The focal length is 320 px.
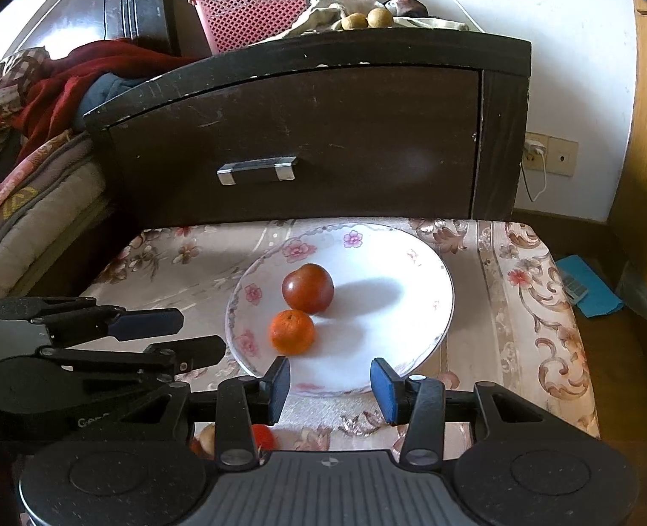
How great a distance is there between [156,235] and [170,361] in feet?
1.15

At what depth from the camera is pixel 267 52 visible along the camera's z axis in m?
0.25

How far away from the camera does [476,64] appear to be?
0.693ft

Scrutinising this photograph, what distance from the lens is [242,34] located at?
1.365 ft

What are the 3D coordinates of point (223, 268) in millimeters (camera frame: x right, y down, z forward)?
(-115, 5, 351)

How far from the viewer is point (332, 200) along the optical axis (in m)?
0.34

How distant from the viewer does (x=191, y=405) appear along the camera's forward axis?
0.08 metres

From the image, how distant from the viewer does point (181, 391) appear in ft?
0.27

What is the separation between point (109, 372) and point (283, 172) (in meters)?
0.26

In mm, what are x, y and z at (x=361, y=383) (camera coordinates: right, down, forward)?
(25, 81, 201)

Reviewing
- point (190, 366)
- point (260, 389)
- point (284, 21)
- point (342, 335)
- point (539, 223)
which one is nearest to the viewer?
point (260, 389)

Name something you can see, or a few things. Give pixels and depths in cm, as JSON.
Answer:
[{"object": "cloth", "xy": [522, 294], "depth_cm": 24.5}, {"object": "plum", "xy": [307, 288], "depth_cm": 25.2}]

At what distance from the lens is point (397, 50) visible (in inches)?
8.82

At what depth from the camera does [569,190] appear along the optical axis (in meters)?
0.59

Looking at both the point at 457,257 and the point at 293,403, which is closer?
the point at 293,403

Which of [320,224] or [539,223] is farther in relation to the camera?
[539,223]

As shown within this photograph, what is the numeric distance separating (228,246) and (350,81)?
234mm

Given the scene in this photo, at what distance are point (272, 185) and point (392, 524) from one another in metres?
0.34
